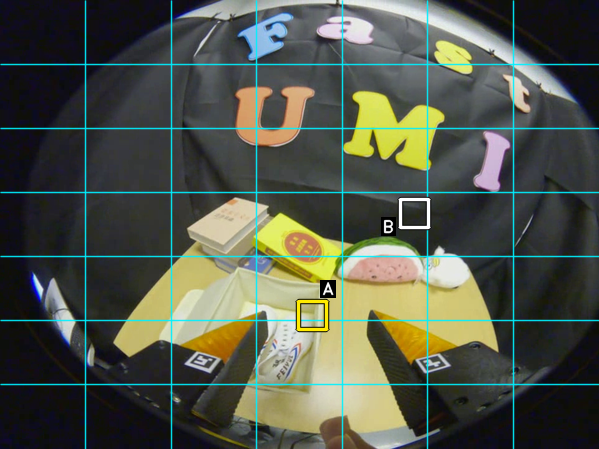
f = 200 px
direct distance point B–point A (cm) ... 55.5
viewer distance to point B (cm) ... 64.4
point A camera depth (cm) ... 33.4
